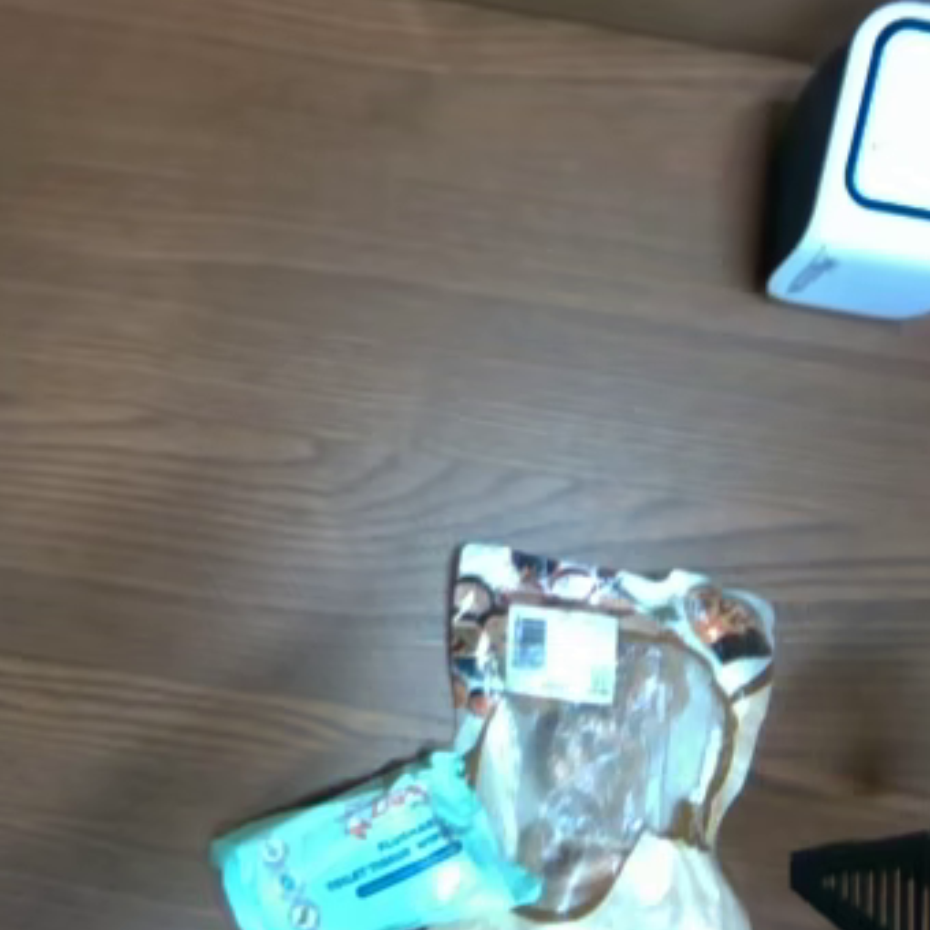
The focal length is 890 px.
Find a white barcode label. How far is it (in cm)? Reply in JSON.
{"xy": [564, 641], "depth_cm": 40.7}
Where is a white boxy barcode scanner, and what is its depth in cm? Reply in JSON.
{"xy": [909, 118], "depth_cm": 40.1}
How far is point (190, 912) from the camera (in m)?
0.396
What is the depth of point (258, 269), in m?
0.449
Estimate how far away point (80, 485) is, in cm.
42.3
